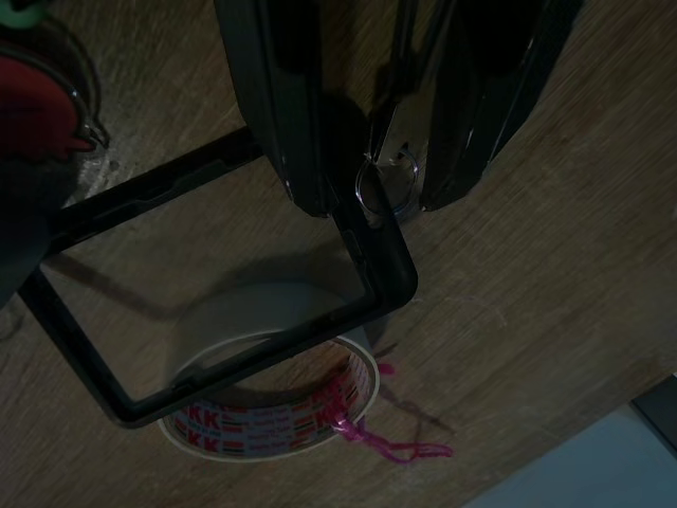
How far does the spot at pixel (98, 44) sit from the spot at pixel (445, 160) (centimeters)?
~7.9 centimeters

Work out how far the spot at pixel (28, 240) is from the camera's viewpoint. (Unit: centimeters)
Roughly 10.1 centimeters.

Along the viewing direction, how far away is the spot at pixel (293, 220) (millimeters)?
Around 136 millimeters.

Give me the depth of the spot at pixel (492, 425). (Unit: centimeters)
Somewhere near 28.4 centimeters.

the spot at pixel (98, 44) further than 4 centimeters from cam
Yes

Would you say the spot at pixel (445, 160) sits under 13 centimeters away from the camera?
Yes

